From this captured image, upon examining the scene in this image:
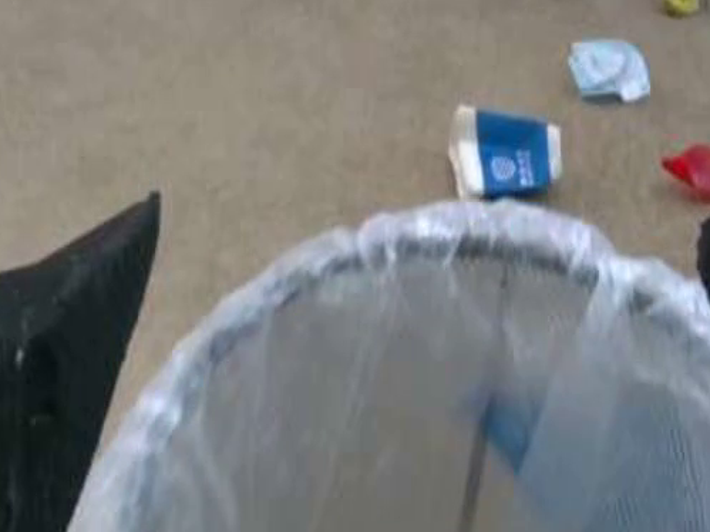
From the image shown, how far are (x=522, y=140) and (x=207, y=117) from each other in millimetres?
380

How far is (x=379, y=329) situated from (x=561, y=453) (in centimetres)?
9.3

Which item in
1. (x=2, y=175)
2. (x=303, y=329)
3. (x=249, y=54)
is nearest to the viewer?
(x=303, y=329)

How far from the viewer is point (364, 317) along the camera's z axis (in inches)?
11.96

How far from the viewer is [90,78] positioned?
35.45 inches

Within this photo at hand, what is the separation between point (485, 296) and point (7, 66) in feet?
2.684

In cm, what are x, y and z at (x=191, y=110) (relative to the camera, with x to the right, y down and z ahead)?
(-20.2, -14.6, 86.8)

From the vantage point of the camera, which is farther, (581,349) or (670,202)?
(670,202)

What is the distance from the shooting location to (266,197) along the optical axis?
76.2 cm

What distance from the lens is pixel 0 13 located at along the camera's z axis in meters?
1.010

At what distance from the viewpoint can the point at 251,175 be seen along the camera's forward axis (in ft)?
2.582

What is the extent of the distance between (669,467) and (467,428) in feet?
0.305

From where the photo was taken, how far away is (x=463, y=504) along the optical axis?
1.153 ft

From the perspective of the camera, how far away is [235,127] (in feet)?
2.771

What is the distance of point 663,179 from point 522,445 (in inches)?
23.19

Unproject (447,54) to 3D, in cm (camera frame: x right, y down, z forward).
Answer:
(13.5, -22.8, 98.9)

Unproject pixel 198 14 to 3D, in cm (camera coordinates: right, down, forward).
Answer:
(-23.1, -28.1, 103.5)

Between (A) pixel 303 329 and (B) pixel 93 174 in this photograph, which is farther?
(B) pixel 93 174

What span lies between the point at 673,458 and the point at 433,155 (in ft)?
1.903

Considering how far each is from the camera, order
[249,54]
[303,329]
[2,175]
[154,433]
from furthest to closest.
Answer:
1. [249,54]
2. [2,175]
3. [303,329]
4. [154,433]

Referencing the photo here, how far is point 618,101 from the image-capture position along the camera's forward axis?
36.60 inches

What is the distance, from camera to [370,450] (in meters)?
0.330
